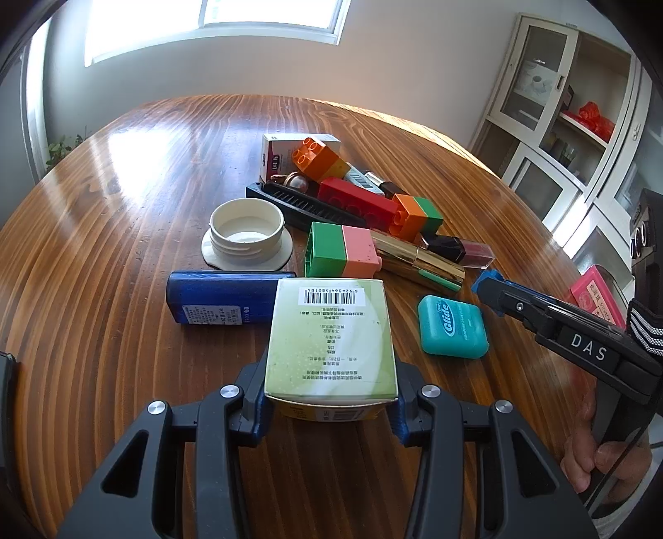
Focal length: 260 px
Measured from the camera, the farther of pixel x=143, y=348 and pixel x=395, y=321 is pixel x=395, y=321.
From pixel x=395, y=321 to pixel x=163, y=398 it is 5.6 in.
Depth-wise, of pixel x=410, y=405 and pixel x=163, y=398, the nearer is pixel x=410, y=405.
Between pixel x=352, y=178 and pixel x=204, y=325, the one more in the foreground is pixel x=204, y=325.
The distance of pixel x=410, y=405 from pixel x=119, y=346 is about 5.8 in.
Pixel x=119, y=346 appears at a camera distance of 4.1 in.
